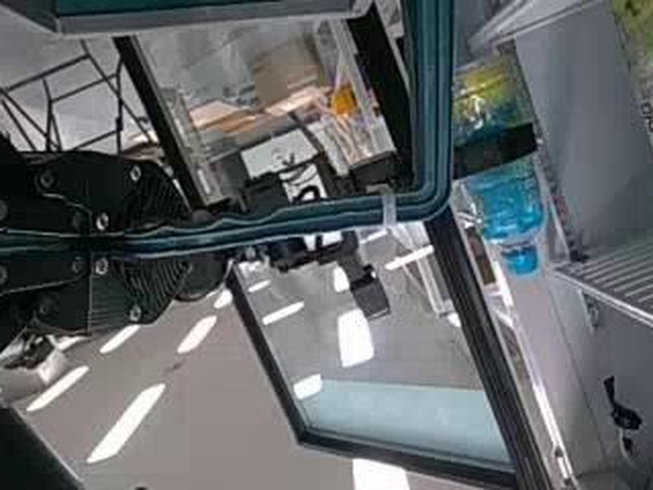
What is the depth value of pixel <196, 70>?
32.6in.
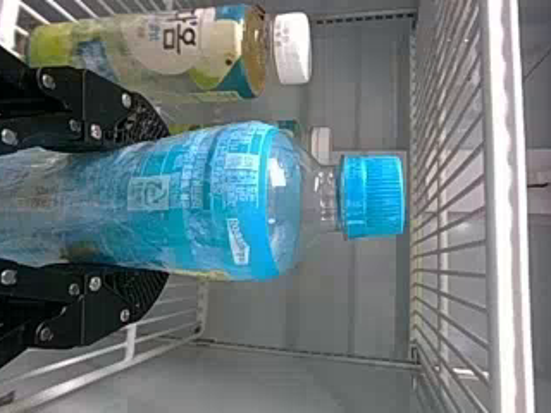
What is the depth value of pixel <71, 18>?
10.8in.
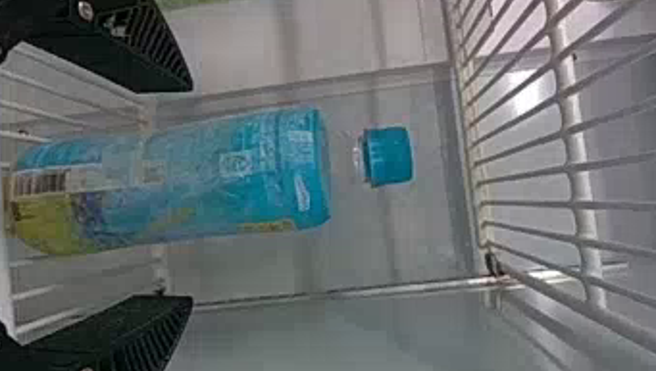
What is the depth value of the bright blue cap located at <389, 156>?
8.0in.
